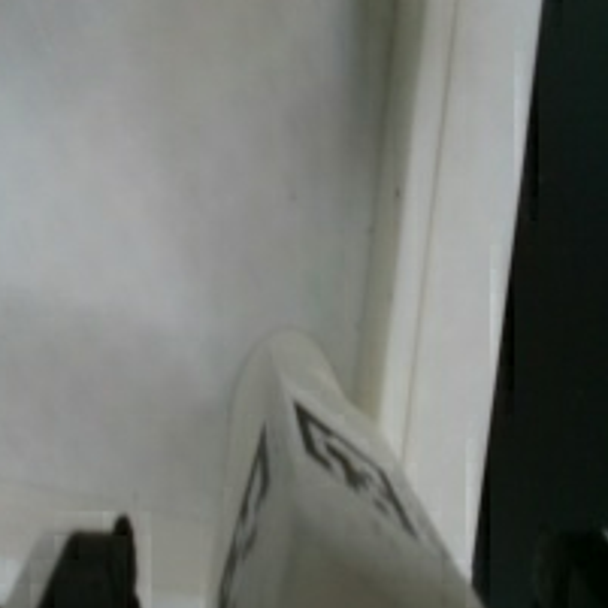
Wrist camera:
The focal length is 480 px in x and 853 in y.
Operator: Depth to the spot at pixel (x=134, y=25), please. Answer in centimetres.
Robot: approximately 12.7 cm
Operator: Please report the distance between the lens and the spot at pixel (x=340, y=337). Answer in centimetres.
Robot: approximately 14.1 cm
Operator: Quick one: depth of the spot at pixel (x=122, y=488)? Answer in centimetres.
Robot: approximately 13.6 cm
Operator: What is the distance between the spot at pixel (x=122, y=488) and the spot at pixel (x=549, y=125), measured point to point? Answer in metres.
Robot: approximately 0.139 m
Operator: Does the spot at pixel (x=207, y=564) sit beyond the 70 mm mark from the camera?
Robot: yep
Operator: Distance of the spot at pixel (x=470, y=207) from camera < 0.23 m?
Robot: yep
